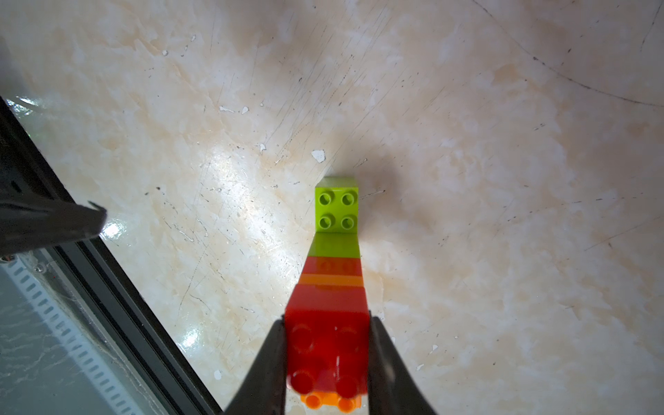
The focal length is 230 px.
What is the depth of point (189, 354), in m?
0.281
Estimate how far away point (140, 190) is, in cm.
24.7
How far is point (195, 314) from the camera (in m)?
0.269
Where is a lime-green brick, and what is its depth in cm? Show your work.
Pixel: (337, 199)
Edges: (315, 204), (358, 205)
Apparent size = √((358 - 315)² + (205 - 204)²) = 43 px
Physical size ≈ 3.1 cm
Depth = focal length × physical size / apparent size = 230 × 3.1 / 43 = 16.6 cm
